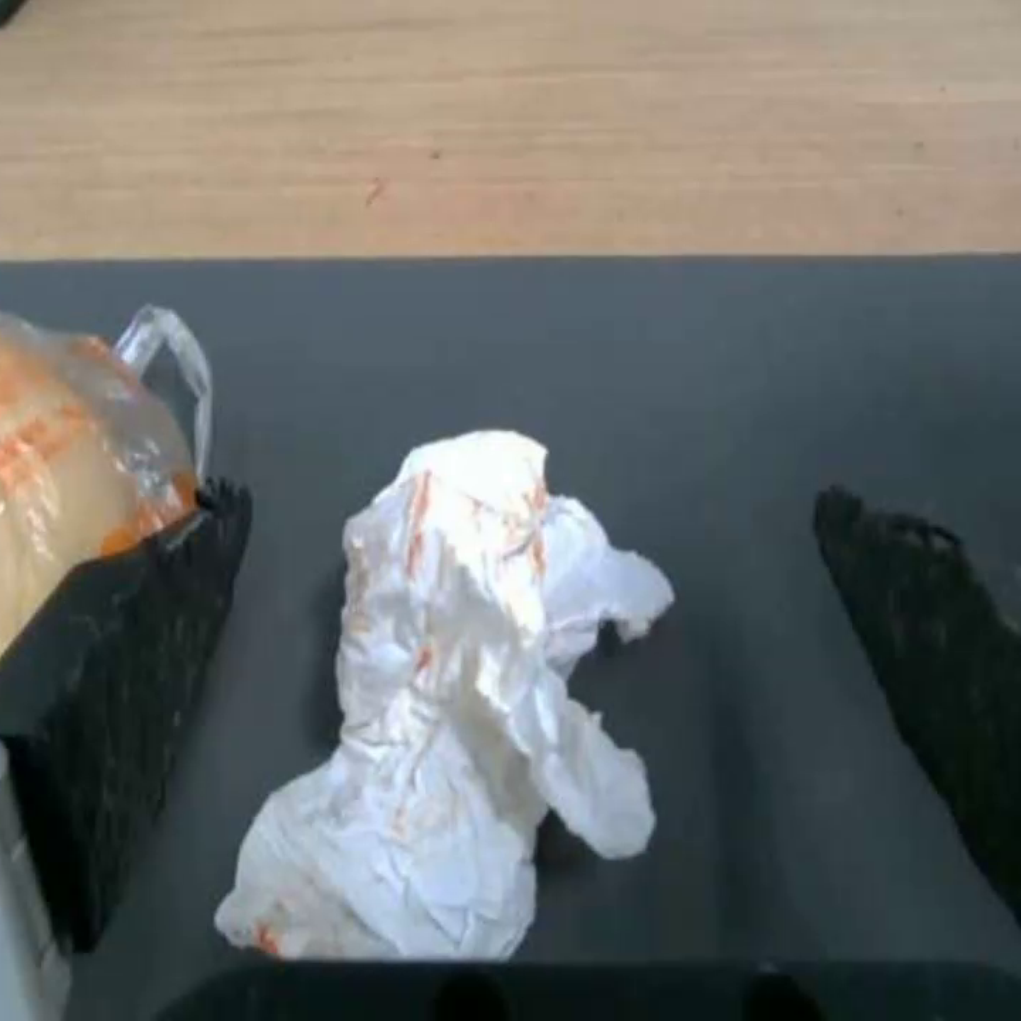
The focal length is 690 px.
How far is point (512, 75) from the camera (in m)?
0.29
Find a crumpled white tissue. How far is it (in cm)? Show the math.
Pixel: (462, 695)
Edge pixels: (336, 676), (647, 780)
Apparent span = √((647 − 336)² + (780 − 676)²) = 328 px
True span ≈ 5.0 cm
Depth = focal length × true span ÷ apparent span = 690 × 5.0 ÷ 328 = 10.5 cm
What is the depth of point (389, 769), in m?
0.10
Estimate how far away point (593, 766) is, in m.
0.10
